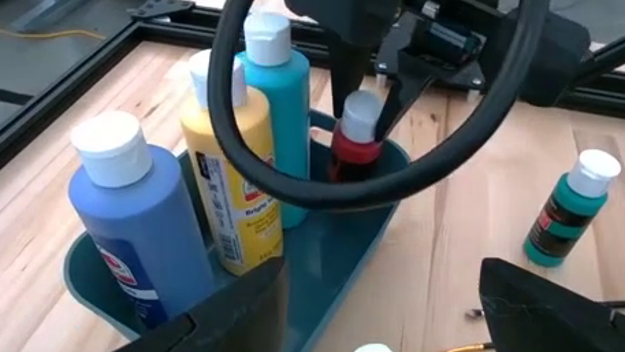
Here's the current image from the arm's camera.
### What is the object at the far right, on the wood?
A small green paint bottle

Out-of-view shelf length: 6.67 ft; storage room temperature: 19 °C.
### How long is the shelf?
The shelf is 6.67 ft long.

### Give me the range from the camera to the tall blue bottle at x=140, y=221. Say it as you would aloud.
Two hundred one millimetres.

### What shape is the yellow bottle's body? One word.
Cylindrical

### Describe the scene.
Several capped paint bottles stand in a teal bin on a light wooden surface, and a small green one sits outside it to the right. A black robot gripper is holding a small red bottle over the bin. A thick black cable loops across the view, and the dark fingers of another gripper show at the bottom.

